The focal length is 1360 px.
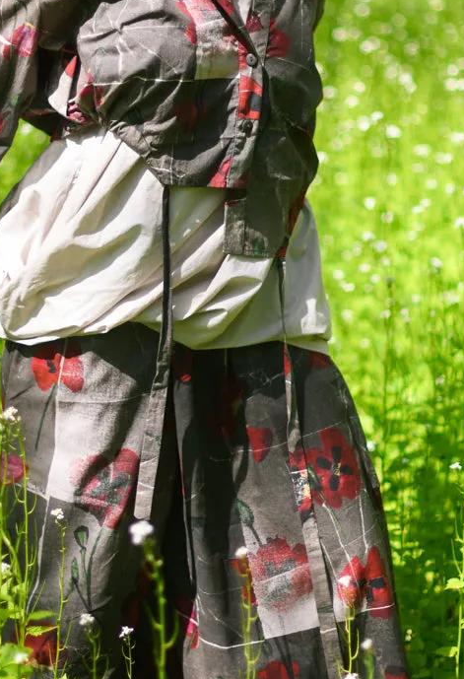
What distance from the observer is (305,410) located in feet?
8.34

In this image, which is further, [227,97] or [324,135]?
[324,135]

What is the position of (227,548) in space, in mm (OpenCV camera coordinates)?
(-9, 387, 2542)

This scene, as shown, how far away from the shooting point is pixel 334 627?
2.52 meters

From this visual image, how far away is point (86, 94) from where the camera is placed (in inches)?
93.3

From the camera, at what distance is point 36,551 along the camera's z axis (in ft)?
8.23

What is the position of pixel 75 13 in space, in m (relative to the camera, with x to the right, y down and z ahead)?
(-0.27, -0.57, 2.37)

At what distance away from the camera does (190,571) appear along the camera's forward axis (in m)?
2.57

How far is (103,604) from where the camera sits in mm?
2457

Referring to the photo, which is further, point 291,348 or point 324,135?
point 324,135

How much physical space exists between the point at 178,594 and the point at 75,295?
2.03 ft

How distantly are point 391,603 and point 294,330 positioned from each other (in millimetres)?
546

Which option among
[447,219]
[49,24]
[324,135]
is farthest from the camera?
[324,135]

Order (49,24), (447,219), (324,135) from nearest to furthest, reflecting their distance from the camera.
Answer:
(49,24) < (447,219) < (324,135)

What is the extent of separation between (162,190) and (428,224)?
11.6 feet

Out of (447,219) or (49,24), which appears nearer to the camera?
(49,24)

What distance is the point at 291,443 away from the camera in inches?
99.3

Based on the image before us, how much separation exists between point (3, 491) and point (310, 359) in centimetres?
63

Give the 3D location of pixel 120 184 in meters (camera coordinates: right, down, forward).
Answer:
(-0.19, -0.27, 2.37)

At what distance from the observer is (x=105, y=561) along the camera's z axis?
2.44m

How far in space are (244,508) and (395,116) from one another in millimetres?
5076

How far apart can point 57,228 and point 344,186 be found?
404 centimetres

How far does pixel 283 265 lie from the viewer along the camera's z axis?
2.54m
